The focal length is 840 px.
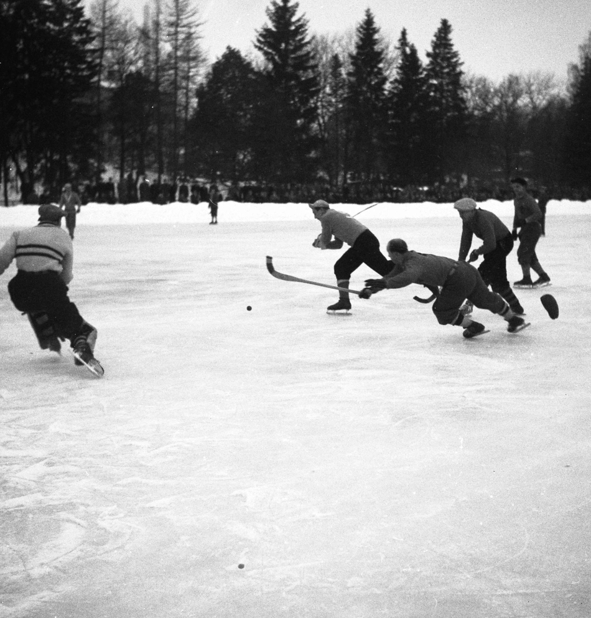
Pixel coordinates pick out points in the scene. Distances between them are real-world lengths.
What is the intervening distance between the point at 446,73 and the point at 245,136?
641 inches

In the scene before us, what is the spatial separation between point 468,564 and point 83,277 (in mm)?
9291

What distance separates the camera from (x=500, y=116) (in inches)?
2414

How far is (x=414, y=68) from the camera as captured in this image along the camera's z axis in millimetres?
50163

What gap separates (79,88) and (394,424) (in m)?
27.5

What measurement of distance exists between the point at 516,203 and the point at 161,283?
178 inches

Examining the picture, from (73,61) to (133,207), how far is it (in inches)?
199

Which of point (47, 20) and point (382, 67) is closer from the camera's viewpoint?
point (47, 20)

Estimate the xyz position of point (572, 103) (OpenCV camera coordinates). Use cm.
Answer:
(1665, -1236, 5007)

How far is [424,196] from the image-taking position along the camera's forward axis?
135 ft

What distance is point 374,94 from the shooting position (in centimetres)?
4996

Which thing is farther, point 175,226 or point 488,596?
point 175,226

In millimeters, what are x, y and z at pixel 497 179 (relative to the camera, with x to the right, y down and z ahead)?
(15083, -9670, 62260)

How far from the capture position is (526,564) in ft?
9.06

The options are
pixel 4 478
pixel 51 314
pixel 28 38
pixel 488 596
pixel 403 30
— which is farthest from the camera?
pixel 403 30

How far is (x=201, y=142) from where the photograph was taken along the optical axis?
4519 centimetres

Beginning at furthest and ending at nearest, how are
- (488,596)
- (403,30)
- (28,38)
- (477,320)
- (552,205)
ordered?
(403,30), (552,205), (28,38), (477,320), (488,596)

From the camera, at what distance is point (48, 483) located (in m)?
3.59

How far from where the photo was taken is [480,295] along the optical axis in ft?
22.1

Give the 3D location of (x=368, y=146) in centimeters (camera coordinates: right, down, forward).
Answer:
(445, -987, 5082)

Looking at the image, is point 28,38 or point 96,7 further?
point 96,7

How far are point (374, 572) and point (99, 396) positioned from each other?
290cm

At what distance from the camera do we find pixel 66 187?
1801cm
